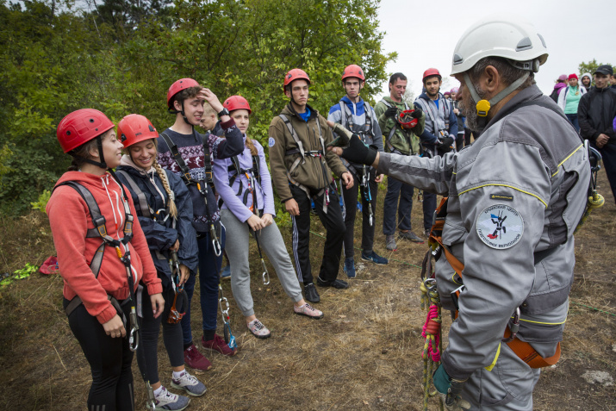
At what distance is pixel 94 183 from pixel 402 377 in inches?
115

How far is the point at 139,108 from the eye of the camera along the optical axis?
550 centimetres

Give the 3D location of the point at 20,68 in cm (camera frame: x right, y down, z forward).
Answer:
(-486, -231, 636)

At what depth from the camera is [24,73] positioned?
601 centimetres

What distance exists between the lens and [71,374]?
3576 mm

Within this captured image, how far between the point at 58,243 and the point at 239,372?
205 cm

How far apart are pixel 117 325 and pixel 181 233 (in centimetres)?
92

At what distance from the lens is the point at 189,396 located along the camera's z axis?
3236mm

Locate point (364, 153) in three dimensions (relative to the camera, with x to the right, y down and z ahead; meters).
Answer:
(0.36, -0.33, 2.37)

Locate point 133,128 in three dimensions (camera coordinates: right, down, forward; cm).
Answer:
(-131, -57, 281)

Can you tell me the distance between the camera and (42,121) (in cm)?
616

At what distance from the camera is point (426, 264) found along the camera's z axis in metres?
2.23

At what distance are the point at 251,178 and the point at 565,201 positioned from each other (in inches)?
117

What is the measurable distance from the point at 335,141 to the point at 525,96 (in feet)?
3.99

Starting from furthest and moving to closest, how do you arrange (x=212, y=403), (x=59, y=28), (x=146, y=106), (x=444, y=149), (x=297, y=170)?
(x=59, y=28) → (x=444, y=149) → (x=146, y=106) → (x=297, y=170) → (x=212, y=403)

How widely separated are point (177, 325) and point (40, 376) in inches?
63.4

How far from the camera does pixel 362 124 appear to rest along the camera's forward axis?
17.6ft

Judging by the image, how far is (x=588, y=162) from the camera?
156 cm

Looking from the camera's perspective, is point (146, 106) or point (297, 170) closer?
point (297, 170)

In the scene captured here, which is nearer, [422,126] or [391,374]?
[391,374]

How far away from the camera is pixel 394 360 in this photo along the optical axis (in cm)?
358

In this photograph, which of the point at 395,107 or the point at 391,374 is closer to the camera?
the point at 391,374

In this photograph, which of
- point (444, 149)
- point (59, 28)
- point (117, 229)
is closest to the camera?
point (117, 229)
